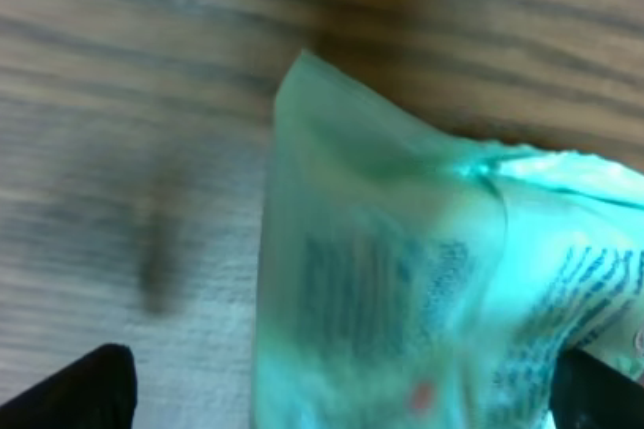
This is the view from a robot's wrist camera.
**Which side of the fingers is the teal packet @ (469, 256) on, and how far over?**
right by 21 millimetres

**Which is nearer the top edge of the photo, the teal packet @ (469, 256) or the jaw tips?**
the teal packet @ (469, 256)

